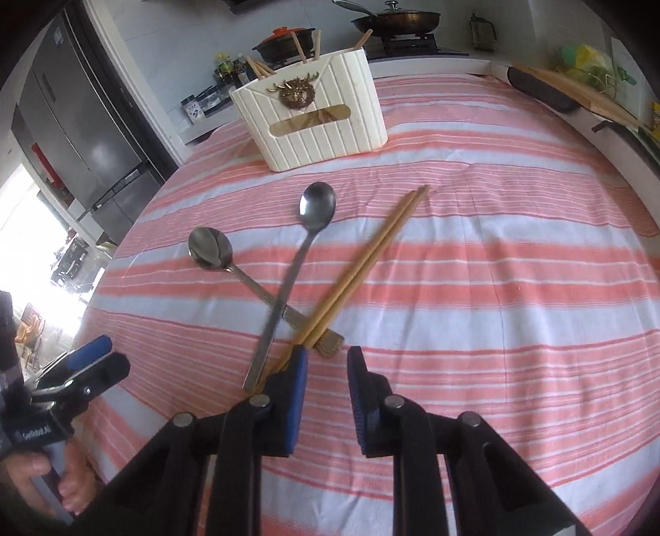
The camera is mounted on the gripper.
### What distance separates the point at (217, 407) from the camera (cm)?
14.7 centimeters

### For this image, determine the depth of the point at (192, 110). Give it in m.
0.666 meters

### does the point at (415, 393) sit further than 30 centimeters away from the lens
No

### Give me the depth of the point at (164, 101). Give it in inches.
23.3 inches

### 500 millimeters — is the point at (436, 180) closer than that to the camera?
Yes

